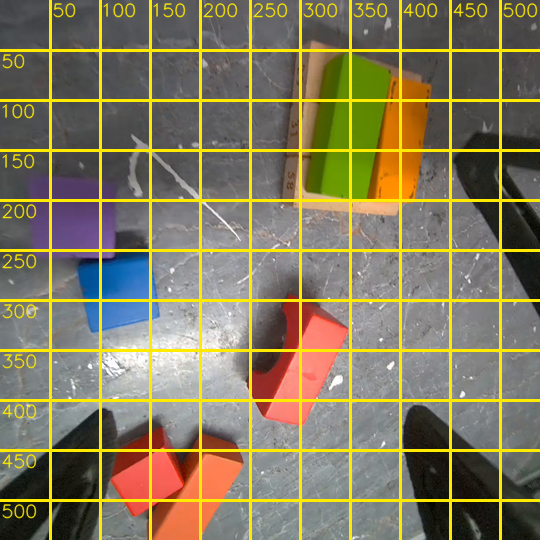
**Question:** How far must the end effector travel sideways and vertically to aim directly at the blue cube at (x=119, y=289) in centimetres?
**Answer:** Left by 6.2 centimeters, up by 1.5 centimeters.

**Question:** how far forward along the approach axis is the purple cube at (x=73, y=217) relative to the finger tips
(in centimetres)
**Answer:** 5.5 centimeters.

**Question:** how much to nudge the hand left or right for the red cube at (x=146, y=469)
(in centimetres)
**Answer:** Left by 5.9 centimeters.

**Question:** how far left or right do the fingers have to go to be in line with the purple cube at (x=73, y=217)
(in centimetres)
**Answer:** Left by 7.4 centimeters.

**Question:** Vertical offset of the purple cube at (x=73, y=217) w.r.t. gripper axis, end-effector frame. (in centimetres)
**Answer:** Up by 4.6 centimeters.

